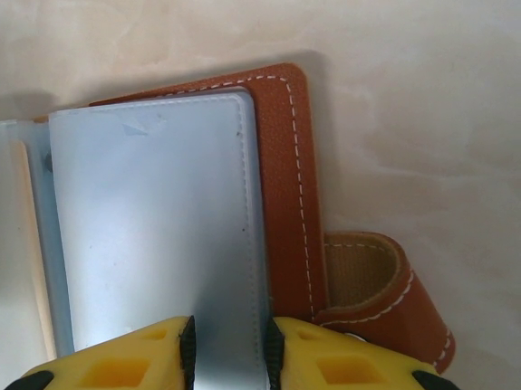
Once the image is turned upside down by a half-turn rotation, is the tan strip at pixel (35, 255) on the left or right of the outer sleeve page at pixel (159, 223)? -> right
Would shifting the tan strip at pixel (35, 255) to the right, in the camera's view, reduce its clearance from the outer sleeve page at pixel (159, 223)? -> yes
